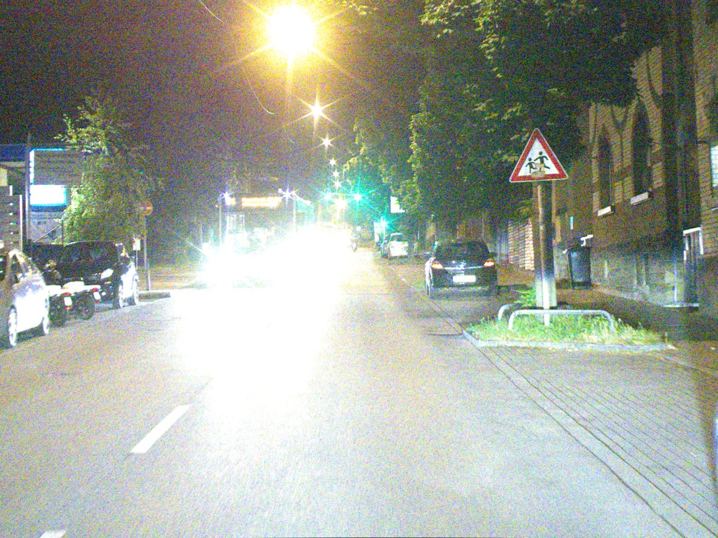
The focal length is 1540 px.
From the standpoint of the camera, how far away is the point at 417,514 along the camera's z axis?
28.5 feet

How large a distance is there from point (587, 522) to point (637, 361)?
999 centimetres

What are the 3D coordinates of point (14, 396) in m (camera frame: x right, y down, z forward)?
(-3.55, 1.30, 15.87)

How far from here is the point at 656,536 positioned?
7.95 metres

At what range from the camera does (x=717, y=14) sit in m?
25.0

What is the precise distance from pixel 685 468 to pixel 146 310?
2377 cm

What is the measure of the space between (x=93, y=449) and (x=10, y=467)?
2.98 ft

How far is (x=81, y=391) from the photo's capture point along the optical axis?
1599 cm

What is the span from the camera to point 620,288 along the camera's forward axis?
3537 centimetres

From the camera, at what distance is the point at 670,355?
61.0 ft

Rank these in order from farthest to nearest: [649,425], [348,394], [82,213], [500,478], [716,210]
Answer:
[82,213]
[716,210]
[348,394]
[649,425]
[500,478]

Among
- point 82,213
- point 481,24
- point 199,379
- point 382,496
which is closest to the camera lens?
point 382,496

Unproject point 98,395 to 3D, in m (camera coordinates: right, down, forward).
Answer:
(-2.63, 1.27, 15.53)

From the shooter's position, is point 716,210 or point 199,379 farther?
point 716,210

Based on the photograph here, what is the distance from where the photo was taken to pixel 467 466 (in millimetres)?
10485

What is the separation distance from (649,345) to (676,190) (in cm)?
1044

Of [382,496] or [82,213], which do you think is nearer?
[382,496]

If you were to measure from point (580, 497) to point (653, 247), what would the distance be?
2245 cm

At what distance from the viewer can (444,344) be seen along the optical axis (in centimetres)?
2168

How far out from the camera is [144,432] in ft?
41.1

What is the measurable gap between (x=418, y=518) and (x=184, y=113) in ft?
208

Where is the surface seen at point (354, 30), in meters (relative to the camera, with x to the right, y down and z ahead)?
(-0.06, -3.35, 21.72)

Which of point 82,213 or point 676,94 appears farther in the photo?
point 82,213
